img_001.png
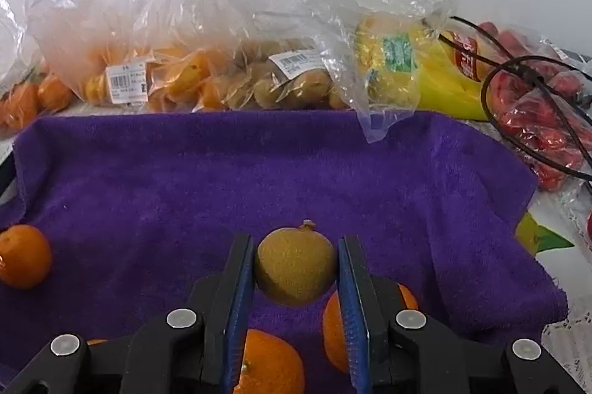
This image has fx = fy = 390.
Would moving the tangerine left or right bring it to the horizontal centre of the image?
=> right
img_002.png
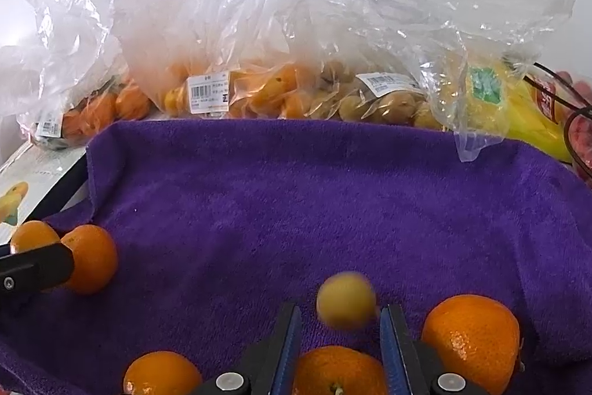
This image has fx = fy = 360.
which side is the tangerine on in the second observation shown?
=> right
